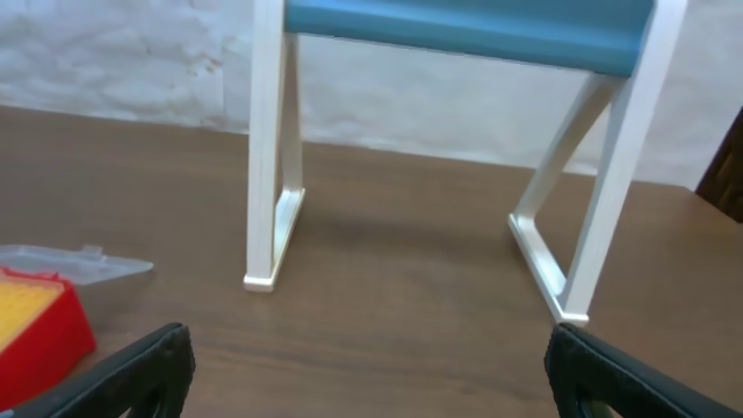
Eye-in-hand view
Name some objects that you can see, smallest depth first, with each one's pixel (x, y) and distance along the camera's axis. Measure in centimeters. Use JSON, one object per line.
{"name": "red and yellow box", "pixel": [44, 329], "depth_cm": 22.9}
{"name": "clear plastic lid", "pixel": [88, 265], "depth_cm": 33.1}

